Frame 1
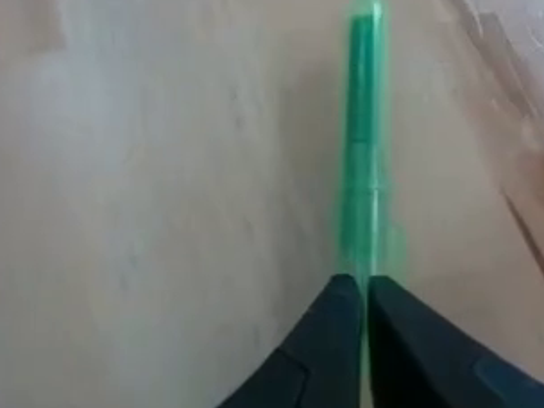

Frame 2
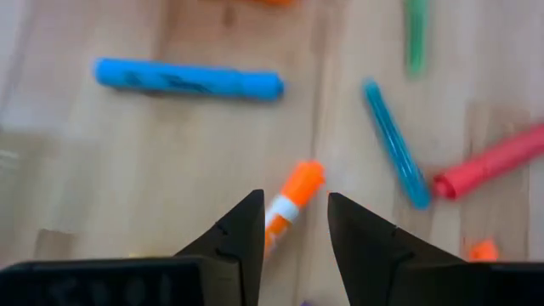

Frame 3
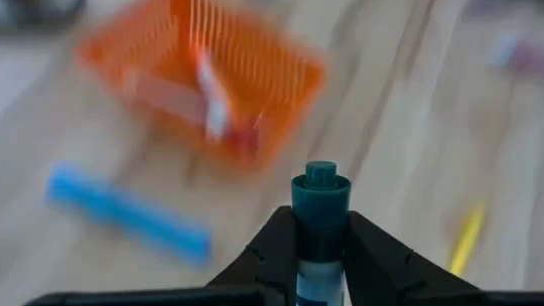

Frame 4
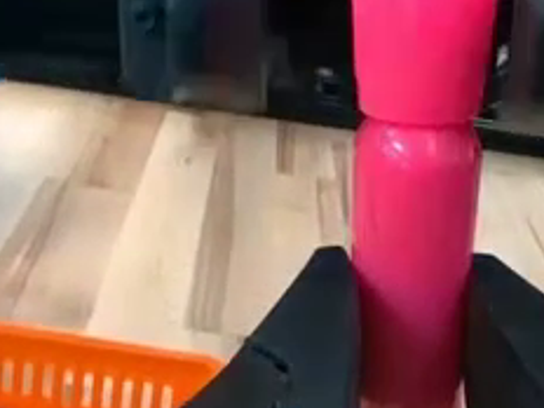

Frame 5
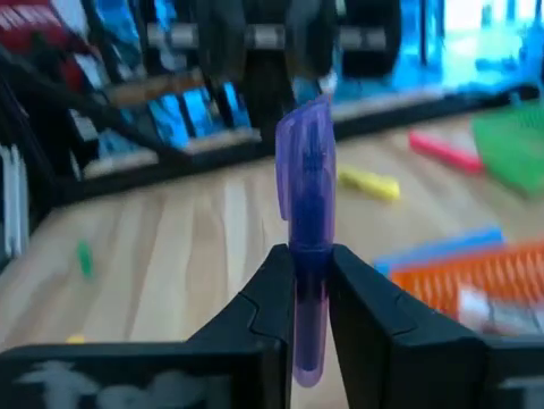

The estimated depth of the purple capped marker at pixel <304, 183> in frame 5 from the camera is 92mm.
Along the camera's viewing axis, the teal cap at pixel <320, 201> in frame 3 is 86mm out.
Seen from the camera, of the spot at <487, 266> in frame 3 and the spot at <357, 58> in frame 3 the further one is the spot at <357, 58> in frame 3.
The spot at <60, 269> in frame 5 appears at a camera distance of 432mm.
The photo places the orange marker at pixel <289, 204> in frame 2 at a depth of 156mm.
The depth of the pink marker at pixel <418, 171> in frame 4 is 88mm.
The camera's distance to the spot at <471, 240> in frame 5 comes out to 313mm.
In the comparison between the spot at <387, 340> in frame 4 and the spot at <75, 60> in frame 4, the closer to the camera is the spot at <387, 340> in frame 4.
